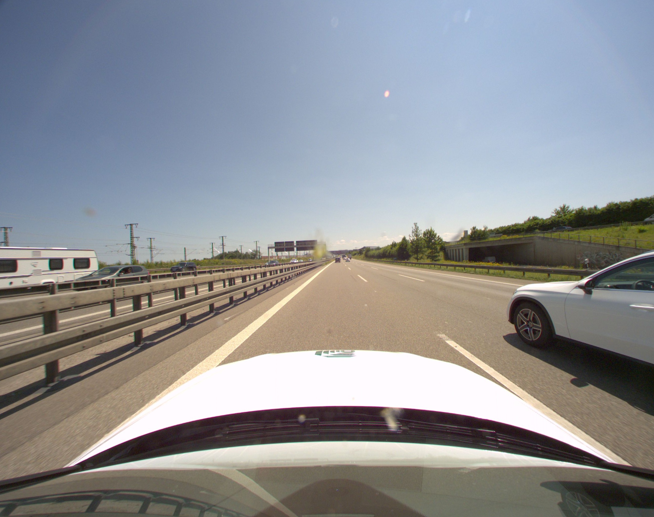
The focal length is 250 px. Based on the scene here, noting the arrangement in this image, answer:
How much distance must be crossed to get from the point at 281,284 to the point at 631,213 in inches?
2764

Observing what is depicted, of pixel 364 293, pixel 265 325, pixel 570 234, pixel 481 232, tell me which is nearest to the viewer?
pixel 265 325

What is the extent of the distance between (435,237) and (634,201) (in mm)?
37346

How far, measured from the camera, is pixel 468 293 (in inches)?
403

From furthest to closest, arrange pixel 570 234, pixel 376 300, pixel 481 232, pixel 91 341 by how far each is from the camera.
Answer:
pixel 481 232
pixel 570 234
pixel 376 300
pixel 91 341

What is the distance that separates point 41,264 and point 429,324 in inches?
795

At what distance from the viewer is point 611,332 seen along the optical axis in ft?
9.29

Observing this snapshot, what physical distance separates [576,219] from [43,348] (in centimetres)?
8350

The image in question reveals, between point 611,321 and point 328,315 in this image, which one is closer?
point 611,321

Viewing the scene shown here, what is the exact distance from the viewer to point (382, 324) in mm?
5602

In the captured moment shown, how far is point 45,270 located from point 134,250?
5412 centimetres

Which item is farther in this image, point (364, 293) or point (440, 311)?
point (364, 293)

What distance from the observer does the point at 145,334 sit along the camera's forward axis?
5.35m

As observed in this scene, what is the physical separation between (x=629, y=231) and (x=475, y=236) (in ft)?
96.5

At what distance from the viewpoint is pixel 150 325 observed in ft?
14.0

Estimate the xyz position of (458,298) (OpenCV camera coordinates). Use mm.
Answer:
(4757, 1442, 8756)

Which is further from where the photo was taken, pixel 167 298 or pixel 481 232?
pixel 481 232

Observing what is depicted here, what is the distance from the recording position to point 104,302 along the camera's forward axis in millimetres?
3755

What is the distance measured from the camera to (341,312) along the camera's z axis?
22.6 feet

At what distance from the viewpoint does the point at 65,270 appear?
15195 mm

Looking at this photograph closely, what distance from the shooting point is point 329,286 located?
13.6 meters

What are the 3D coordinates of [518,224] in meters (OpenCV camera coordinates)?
(59.49, -10.47, 74.82)

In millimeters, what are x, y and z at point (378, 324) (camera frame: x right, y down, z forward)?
(1186, 1492, 5618)
